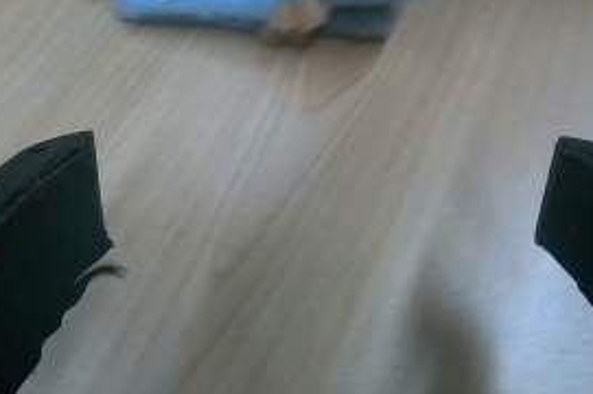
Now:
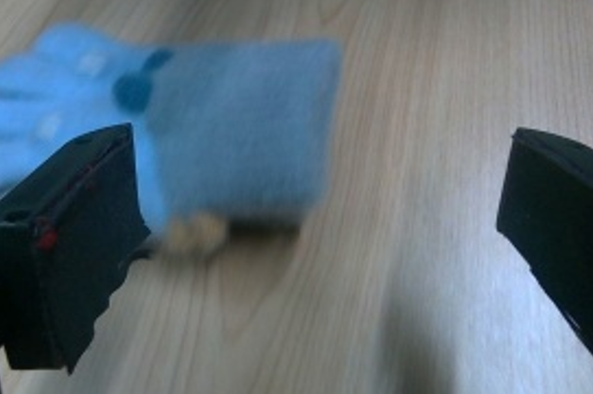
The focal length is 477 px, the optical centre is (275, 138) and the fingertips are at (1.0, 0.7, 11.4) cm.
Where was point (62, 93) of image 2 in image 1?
out of view
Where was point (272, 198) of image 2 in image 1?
out of view
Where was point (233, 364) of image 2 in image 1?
[310, 127]
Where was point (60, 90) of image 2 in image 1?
out of view
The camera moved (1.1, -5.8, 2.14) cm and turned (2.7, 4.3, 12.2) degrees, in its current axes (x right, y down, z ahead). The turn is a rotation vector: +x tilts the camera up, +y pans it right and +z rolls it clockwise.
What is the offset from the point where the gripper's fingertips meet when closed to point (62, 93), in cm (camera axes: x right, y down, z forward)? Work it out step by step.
In image 1: out of view, so can't triangulate
Estimated depth: about 16.9 cm
Right of the camera = (x - centre x) * depth / focal length = (62 - 275) * 16.9 / 477 = -7.5 cm
Down from the camera = (y - centre y) * depth / focal length = (93 - 138) * 16.9 / 477 = -1.6 cm
Offset = (right, down, depth) - fingertips = (-7.5, -1.6, 16.9) - (1.0, 0.7, 11.4) = (-8.5, -2.3, 5.5) cm
Between the fingers? no
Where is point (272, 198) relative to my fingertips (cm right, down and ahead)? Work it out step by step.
In image 1: out of view, so can't triangulate
Estimated depth: about 12.8 cm
Right of the camera = (x - centre x) * depth / focal length = (272 - 275) * 12.8 / 477 = -0.1 cm
Down from the camera = (y - centre y) * depth / focal length = (198 - 138) * 12.8 / 477 = 1.6 cm
Offset = (right, down, depth) - fingertips = (-0.1, 1.6, 12.8) - (1.0, 0.7, 11.4) = (-1.1, 0.9, 1.4) cm
Between the fingers? maybe
